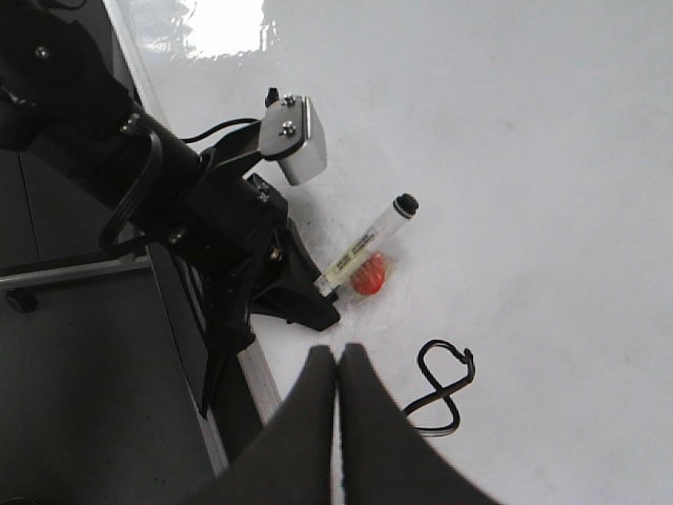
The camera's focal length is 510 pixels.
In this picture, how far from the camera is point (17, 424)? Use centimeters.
~118.8 centimeters.

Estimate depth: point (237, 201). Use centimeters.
~29.9 centimeters.

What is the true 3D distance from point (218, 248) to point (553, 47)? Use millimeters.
~259 millimeters.

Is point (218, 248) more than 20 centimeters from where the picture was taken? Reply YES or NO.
YES.

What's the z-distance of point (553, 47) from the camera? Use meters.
~0.351 meters.

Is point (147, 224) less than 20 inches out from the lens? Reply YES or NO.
YES.

